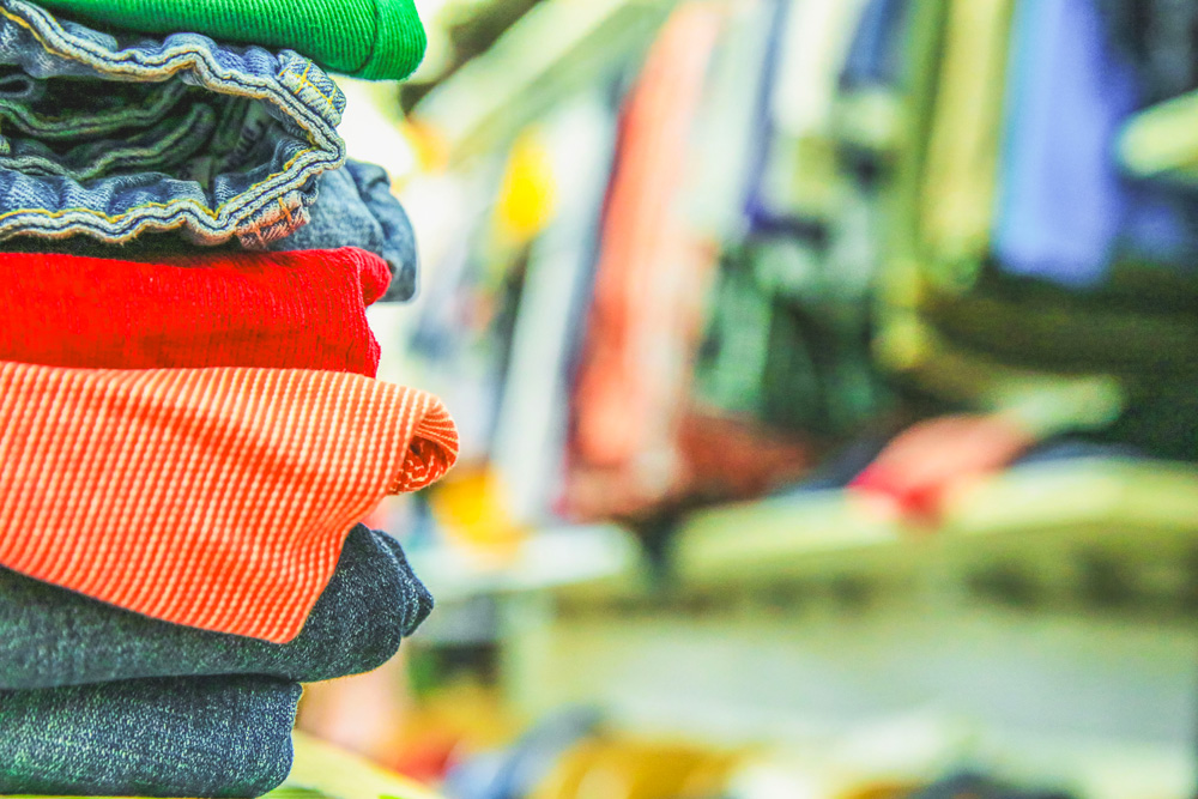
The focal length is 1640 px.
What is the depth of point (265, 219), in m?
1.54
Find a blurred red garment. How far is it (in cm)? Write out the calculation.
Position in the image: (939, 460)
Edge pixels: (858, 491), (1021, 429)
Size in the image = √((1021 − 858)² + (491 − 429)²) = 174 px
Real size ≈ 25.0 cm
Depth = focal length × real size / size in the image = 1640 × 25.0 / 174 = 235.6 cm
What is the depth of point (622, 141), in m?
3.11
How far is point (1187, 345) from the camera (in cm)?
232.6
